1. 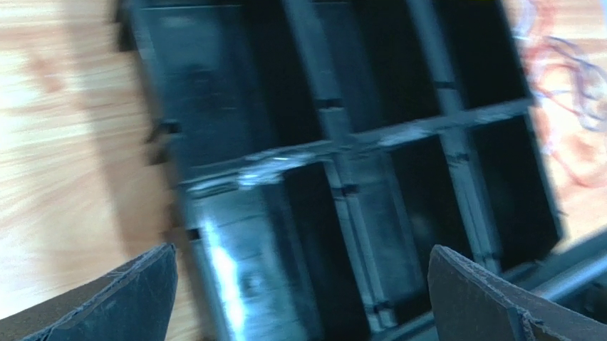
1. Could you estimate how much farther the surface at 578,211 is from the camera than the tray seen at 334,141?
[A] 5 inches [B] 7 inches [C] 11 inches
C
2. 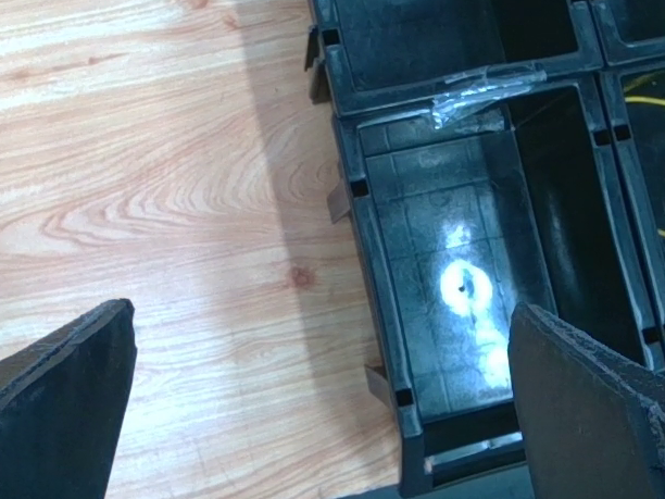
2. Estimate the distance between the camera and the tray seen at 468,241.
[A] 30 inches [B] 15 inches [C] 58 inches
B
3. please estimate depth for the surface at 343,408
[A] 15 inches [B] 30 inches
A
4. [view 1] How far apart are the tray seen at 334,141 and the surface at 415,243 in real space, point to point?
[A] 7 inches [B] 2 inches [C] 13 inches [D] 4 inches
A
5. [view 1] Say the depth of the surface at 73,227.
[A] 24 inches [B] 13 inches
B
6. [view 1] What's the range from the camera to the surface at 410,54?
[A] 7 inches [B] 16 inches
B
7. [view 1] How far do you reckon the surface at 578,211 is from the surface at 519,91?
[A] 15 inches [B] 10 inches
B
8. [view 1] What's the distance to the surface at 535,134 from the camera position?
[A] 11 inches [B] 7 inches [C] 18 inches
C
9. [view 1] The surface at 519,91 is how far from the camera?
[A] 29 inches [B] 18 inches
B
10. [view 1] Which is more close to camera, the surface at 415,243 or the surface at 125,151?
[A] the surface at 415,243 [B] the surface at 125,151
B
